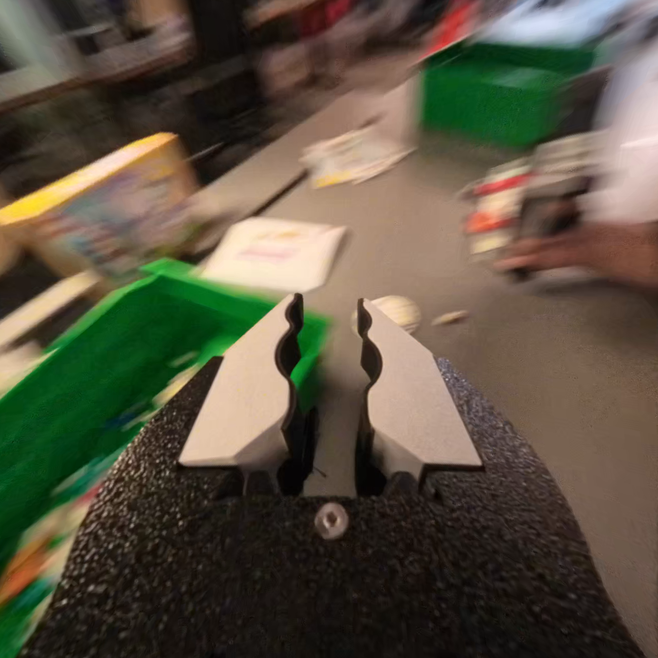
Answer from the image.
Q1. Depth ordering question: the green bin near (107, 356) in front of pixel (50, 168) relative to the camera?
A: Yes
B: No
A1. A: Yes

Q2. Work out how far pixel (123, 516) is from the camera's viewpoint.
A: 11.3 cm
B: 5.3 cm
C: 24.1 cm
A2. B: 5.3 cm

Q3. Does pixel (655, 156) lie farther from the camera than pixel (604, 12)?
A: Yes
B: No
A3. B: No

